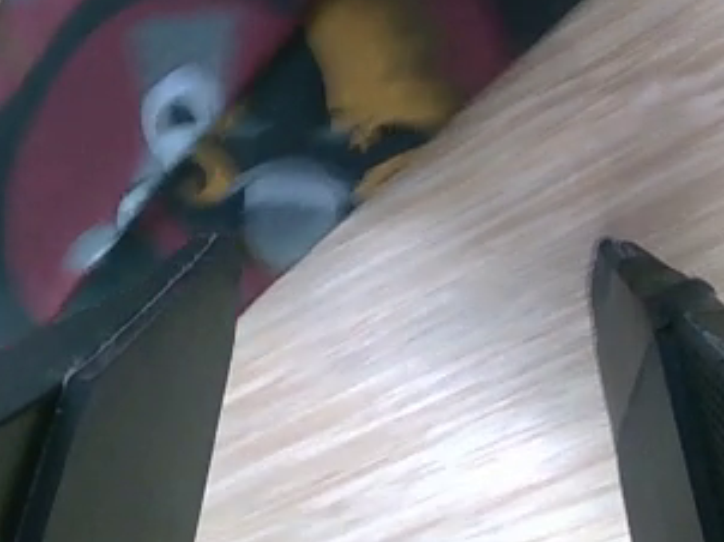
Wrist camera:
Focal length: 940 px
Operator: I need to know: is the spot at (286,164) over 6.2 centimeters from the camera? (yes/no)
Robot: yes
Operator: Could you figure out which of the spot at (600,171) and the spot at (384,368) is farther away?
Robot: the spot at (384,368)
Operator: which one closer to camera, the spot at (389,392) or the spot at (269,53)?
Robot: the spot at (269,53)
Operator: Compute the depth of the spot at (576,188) in camera coordinates. Measure in cm. Roughly is fine.
Robot: approximately 15 centimeters
